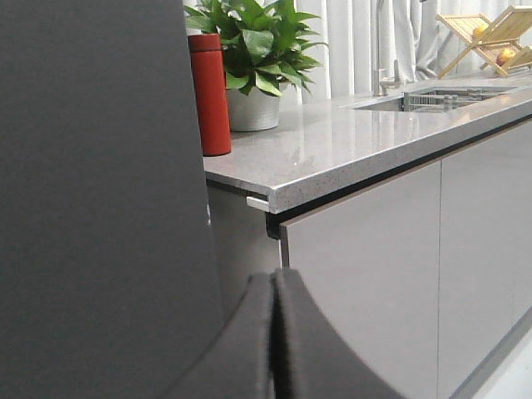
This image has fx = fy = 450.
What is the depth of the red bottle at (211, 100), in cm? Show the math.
Real span ≈ 23.8 cm
Endpoints: (204, 34), (218, 155)
Span in the image = sqrt((218 - 204)^2 + (155 - 34)^2) = 122 px
Distance = focal length * real span / span in the image = 450 * 23.8 / 122 = 87.8 cm
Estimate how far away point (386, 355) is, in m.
1.00
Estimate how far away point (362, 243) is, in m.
0.87
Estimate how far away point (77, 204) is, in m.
0.45
